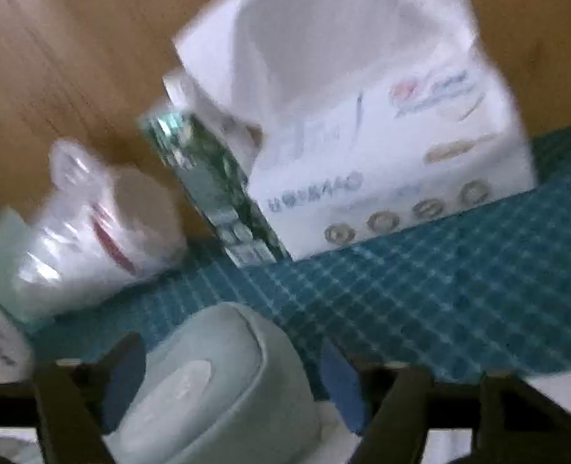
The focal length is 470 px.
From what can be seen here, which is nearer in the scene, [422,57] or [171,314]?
[422,57]

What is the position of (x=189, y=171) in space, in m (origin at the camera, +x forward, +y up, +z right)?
(0.249, 0.033, -0.052)

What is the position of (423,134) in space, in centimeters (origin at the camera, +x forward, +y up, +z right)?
(19.4, 4.2, 6.1)

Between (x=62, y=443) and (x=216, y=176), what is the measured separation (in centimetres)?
19.2

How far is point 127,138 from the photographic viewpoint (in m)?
0.355

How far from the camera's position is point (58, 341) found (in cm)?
33.6

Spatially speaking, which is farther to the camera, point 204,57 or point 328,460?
point 204,57

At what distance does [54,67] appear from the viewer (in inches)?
13.12

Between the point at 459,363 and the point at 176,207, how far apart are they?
254 millimetres

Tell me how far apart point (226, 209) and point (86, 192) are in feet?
0.437

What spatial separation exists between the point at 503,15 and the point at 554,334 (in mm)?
180

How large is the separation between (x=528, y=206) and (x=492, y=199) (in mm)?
20

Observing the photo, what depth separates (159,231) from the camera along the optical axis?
0.324m

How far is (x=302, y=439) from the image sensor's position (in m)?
0.160

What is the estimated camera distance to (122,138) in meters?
0.357

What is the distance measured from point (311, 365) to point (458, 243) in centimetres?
9.1

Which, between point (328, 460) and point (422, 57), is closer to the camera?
point (328, 460)

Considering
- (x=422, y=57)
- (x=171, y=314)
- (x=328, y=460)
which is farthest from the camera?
(x=171, y=314)

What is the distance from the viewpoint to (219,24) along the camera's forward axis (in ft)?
0.599

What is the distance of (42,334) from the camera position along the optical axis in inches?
14.11

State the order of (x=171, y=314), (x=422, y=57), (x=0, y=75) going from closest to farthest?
(x=422, y=57)
(x=171, y=314)
(x=0, y=75)

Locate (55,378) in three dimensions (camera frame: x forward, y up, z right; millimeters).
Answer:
(78, -28, -44)

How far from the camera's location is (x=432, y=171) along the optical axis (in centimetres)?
19.8
